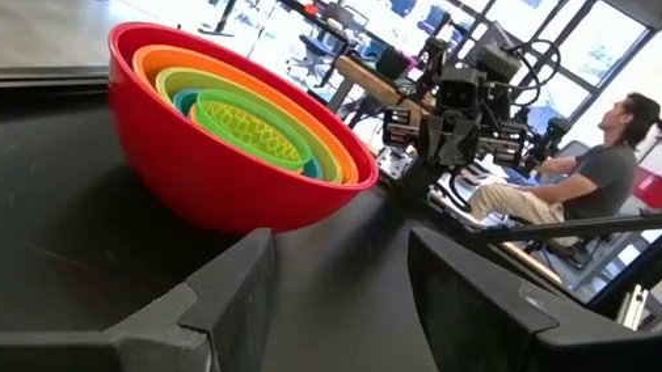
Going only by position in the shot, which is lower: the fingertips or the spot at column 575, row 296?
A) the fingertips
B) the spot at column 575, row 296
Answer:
B) the spot at column 575, row 296
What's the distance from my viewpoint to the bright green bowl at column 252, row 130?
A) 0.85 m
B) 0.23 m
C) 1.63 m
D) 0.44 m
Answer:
D) 0.44 m
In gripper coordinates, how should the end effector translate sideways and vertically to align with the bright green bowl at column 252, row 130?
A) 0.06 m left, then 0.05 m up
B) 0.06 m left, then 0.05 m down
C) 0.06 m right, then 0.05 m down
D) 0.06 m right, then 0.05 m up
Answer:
B) 0.06 m left, then 0.05 m down
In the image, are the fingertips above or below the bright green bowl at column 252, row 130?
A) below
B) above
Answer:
A) below
